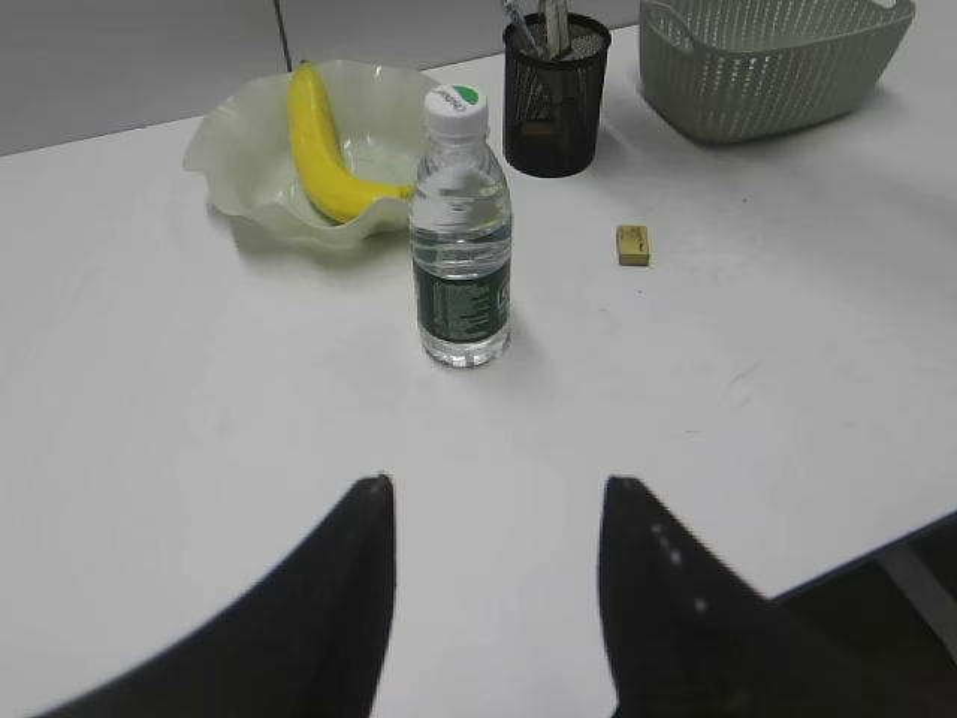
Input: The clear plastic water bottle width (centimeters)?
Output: 5.3
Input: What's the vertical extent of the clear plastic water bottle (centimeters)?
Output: 17.0
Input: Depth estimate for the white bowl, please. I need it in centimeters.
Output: 58.0
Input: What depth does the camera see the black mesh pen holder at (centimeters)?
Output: 55.3
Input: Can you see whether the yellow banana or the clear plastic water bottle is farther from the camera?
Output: yellow banana
